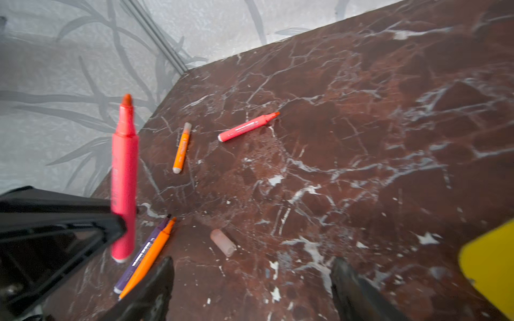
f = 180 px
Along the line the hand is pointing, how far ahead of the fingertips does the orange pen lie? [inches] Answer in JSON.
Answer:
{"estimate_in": 12.1}
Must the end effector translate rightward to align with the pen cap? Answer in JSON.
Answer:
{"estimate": false}
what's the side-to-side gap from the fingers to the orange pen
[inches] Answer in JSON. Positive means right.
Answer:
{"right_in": -5.7}
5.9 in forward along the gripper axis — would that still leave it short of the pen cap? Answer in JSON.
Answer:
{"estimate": false}
